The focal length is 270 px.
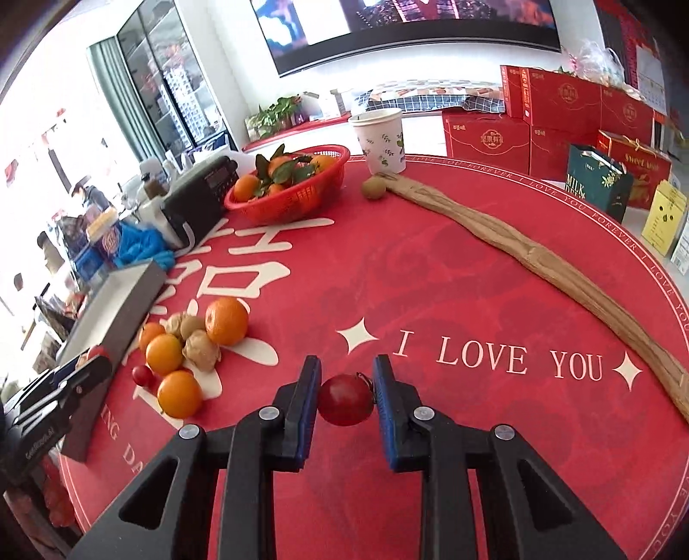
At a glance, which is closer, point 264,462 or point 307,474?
point 264,462

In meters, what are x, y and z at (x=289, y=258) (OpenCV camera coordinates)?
(-0.057, -0.036, 0.255)

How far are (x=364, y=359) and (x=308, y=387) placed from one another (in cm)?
7.1

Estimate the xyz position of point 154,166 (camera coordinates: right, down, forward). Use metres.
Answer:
(-0.302, -0.201, 0.300)

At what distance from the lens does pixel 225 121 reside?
1534mm

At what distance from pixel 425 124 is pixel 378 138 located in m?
1.24

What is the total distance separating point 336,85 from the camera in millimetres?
1386

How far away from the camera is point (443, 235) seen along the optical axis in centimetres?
21.7

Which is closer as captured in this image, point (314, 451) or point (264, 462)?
point (264, 462)

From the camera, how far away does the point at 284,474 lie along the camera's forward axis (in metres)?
0.12

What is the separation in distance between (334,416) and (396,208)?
221 millimetres

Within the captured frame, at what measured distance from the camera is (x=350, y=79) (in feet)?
4.39

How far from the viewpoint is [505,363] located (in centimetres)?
13.0

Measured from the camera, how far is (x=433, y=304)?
0.17 m

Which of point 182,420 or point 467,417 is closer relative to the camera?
point 467,417

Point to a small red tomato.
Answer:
(344, 399)

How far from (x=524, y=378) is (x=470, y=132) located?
1240 mm

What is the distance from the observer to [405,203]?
26.9cm
